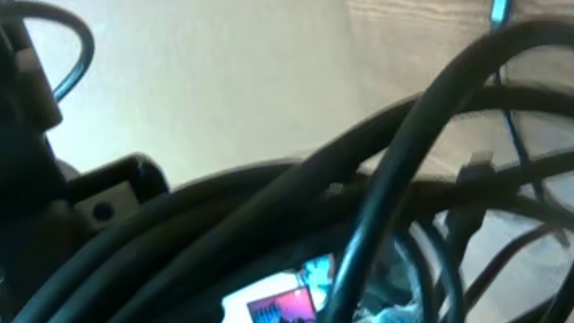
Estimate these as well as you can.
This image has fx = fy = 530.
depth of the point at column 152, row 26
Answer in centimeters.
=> About 76.2 centimeters
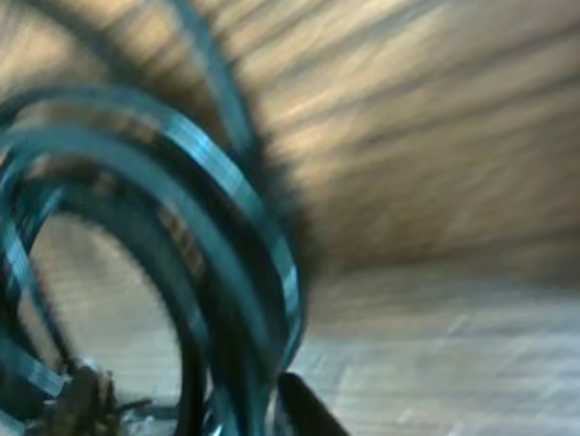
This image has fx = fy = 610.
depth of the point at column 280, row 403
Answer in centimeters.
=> About 8.5 centimeters
